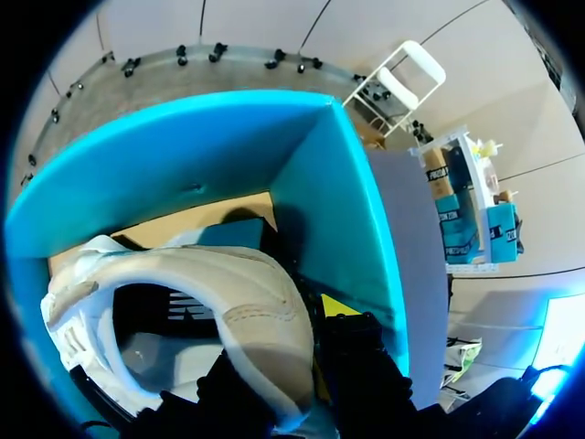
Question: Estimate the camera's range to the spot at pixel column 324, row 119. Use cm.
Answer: About 8.1 cm.

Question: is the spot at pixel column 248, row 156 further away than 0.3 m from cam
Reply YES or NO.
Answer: NO.

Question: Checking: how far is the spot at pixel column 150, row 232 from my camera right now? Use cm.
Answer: About 14.4 cm.

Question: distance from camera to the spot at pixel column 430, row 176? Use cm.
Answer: About 94.3 cm.

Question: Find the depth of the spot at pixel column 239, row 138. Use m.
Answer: About 0.084 m.

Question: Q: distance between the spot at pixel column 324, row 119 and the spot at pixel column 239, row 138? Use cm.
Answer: About 4.2 cm.

